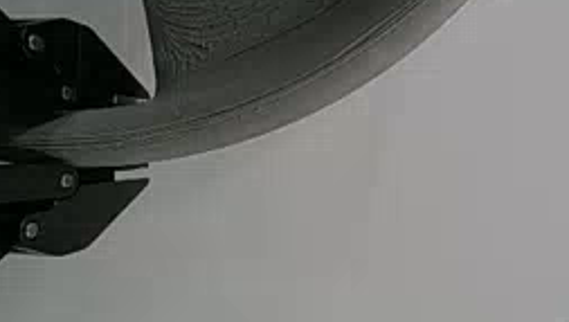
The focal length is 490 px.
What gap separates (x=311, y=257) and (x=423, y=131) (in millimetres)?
88

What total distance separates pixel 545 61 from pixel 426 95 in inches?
2.55

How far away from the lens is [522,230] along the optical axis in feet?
0.80

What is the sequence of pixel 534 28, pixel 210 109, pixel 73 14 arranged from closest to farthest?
pixel 210 109 < pixel 534 28 < pixel 73 14

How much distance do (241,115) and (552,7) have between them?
202 mm

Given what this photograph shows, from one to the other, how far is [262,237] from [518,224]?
13.4cm

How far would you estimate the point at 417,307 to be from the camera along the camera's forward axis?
9.94 inches

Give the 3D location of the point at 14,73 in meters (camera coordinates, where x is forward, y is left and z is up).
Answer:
(0.119, 0.062, 0.021)

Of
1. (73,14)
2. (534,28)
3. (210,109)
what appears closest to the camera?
(210,109)

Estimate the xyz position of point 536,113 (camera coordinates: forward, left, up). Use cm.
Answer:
(23.7, -13.1, 2.4)

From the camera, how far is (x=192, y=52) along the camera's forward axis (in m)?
0.14

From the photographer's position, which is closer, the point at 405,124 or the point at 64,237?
the point at 64,237

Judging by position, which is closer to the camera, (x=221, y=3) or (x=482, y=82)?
(x=221, y=3)

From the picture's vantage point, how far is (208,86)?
0.12 m

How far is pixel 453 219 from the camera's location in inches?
9.71

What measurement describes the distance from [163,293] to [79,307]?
0.04 meters

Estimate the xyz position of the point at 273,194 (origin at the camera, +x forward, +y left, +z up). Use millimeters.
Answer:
(257, 5, -17)

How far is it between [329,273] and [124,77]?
0.16 meters

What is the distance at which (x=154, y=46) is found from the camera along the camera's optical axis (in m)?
0.14

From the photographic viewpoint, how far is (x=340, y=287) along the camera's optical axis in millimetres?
256

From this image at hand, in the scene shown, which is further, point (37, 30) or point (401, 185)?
point (401, 185)

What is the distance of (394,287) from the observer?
9.96 inches

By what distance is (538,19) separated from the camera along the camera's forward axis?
23.3 centimetres
